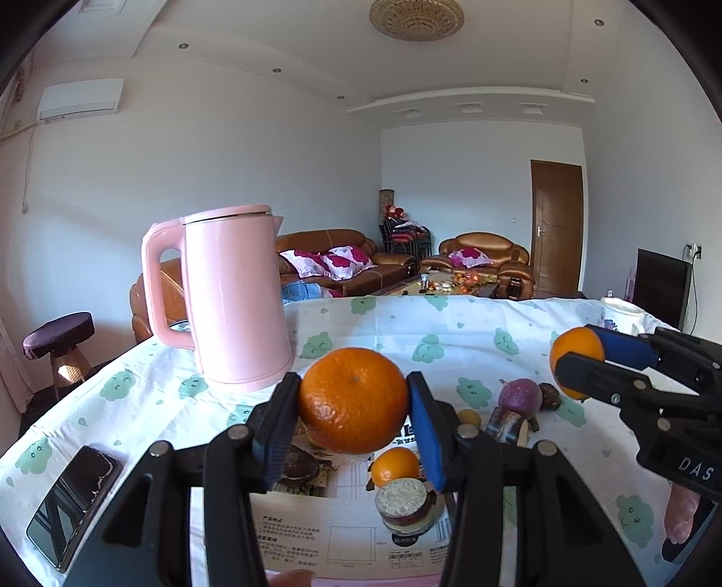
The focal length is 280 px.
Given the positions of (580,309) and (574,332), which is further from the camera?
(580,309)

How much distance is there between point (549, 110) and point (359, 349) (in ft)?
15.059

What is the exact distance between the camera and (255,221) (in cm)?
29.9

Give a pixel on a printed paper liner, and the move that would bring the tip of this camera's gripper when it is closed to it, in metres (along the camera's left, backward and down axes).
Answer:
(315, 538), offset (0.026, -0.013, 0.127)

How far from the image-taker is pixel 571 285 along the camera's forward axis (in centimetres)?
333.0

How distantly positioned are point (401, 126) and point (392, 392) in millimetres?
5218

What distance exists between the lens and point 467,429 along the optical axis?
0.250ft

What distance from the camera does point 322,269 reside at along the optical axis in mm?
2568

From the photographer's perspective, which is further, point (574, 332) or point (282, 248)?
point (282, 248)

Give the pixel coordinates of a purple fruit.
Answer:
[519, 398]

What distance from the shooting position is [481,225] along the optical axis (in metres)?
3.876

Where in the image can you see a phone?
[72, 501]

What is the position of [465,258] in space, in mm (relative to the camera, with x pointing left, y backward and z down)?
(-1466, -3346, -662)

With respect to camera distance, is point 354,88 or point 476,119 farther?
point 476,119

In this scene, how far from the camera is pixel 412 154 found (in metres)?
4.147

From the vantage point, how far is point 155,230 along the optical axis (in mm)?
258

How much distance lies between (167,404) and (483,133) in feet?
16.019

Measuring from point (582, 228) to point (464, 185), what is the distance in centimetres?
207.1

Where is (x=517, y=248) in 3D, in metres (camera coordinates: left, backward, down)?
(-2.314, -3.324, -0.848)

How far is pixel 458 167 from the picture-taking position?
380.8cm
